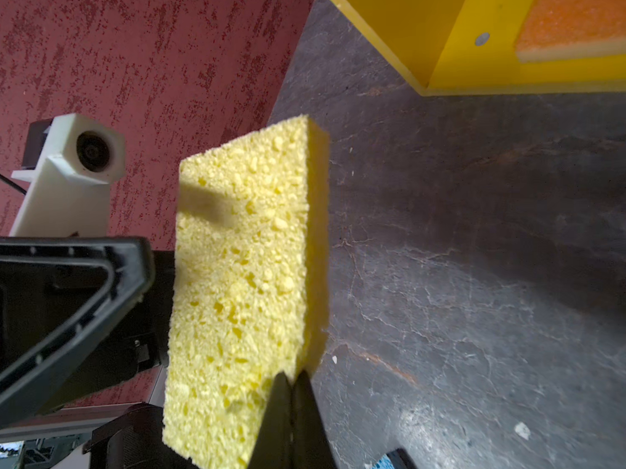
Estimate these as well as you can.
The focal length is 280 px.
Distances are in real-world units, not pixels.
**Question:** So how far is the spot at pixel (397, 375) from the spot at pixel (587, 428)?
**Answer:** 10.4cm

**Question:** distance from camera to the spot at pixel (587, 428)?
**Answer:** 15.9cm

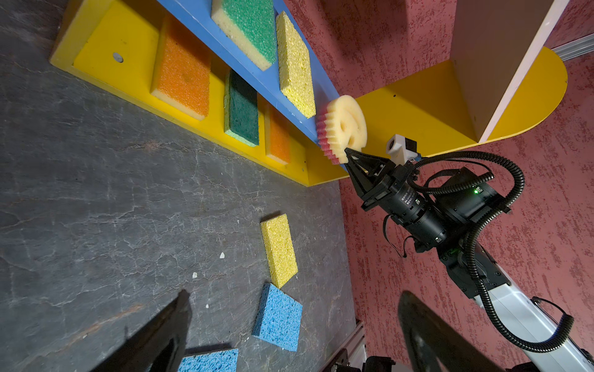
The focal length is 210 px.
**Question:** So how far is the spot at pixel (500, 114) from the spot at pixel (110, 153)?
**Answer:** 53.2cm

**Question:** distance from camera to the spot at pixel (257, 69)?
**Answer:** 23.1cm

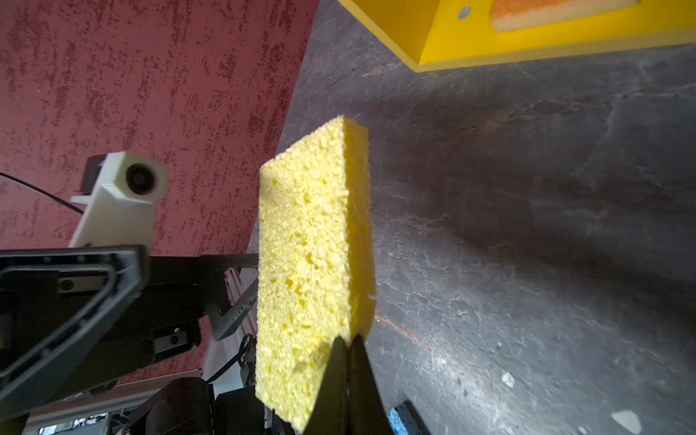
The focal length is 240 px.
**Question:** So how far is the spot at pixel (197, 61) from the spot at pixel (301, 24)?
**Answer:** 22.0cm

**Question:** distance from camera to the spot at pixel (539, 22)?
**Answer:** 15.2cm

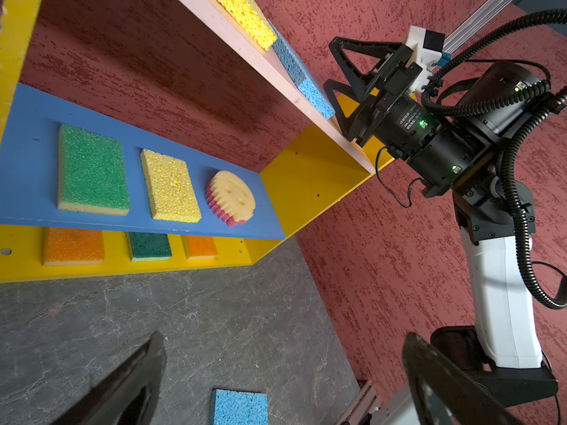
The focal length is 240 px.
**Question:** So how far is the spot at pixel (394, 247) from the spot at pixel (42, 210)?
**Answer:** 83.9cm

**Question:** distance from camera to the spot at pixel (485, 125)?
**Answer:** 24.8cm

